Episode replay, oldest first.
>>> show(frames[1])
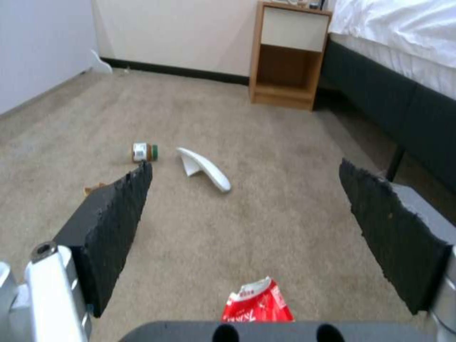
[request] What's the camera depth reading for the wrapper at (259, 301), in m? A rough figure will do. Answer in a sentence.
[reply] It's 0.50 m away.
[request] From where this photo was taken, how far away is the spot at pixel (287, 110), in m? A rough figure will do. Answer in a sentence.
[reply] It's about 1.45 m away.
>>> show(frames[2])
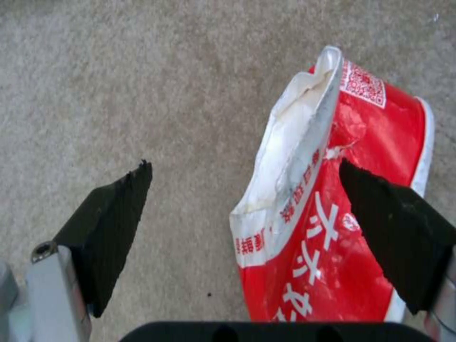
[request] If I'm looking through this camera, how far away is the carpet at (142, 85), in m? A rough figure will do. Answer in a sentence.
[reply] The carpet at (142, 85) sits about 0.22 m away.
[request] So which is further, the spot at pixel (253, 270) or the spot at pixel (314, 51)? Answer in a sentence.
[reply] It would be the spot at pixel (314, 51).
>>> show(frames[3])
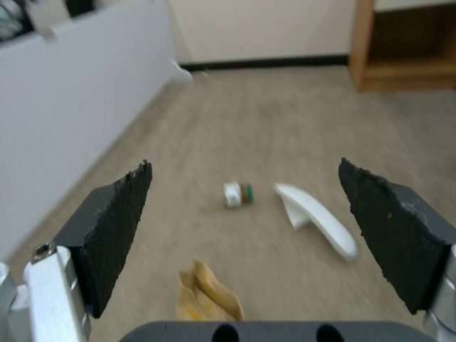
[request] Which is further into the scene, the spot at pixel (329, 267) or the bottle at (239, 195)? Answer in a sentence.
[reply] The bottle at (239, 195) is further away.
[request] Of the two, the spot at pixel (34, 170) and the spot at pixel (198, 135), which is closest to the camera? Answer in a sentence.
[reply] The spot at pixel (34, 170) is nearer the lens.
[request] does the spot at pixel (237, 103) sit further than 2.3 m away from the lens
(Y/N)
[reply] N
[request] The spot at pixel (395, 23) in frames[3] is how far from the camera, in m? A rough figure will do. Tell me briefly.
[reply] About 1.20 m.
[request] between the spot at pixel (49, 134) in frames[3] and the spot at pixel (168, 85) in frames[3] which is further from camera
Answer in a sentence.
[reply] My answer is the spot at pixel (168, 85) in frames[3].
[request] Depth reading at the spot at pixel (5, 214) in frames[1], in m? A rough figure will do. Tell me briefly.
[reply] Estimated at 0.64 m.
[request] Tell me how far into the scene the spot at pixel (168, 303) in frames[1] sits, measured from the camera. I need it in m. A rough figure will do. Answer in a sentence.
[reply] That's 0.51 m.
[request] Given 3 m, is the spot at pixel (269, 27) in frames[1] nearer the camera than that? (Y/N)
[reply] Y
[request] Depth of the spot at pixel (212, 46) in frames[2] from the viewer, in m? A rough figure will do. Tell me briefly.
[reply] Roughly 0.22 m.
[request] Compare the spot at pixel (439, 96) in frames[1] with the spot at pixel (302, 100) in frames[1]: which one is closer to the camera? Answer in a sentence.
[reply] The nearer one is the spot at pixel (439, 96) in frames[1].
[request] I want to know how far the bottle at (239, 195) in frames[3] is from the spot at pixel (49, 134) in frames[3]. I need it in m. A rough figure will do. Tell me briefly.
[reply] Looks like 0.69 m.
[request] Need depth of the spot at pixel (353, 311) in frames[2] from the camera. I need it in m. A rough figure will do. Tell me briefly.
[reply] 0.12 m from the camera.
